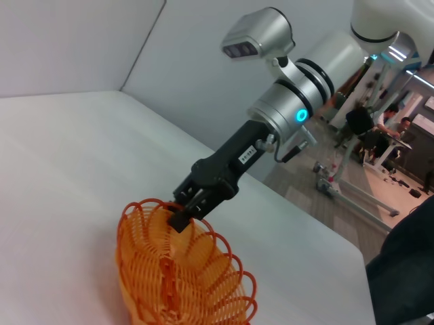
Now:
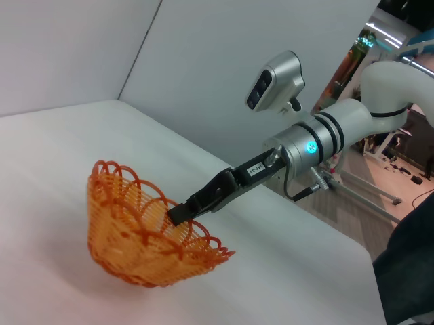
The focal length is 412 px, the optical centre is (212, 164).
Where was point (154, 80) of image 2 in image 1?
[158, 73]
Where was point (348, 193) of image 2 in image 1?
[346, 203]
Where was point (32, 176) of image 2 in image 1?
[34, 153]
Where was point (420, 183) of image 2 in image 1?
[418, 197]
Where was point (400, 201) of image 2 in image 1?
[397, 213]
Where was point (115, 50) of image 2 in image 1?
[121, 40]
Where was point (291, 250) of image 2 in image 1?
[286, 243]
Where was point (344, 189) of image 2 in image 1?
[342, 198]
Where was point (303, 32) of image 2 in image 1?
[307, 31]
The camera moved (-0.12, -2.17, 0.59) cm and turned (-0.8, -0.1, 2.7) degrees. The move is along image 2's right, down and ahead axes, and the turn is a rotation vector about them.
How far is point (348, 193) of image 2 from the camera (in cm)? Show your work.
In image 1: (346, 203)
Lens distortion: small
Corrected for the turn = (346, 203) rotated by (0.8, 0.1, -2.7) degrees = (348, 191)
Shift in y = 191 − 193 = -2 px, too small to triangulate
Depth by eye ≈ 364.4 cm
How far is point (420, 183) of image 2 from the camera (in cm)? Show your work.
In image 1: (418, 197)
Lens distortion: small
Corrected for the turn = (418, 197) rotated by (0.8, 0.1, -2.7) degrees = (420, 181)
Shift in y = 181 − 183 = -2 px, too small to triangulate
Depth by eye ≈ 516.6 cm
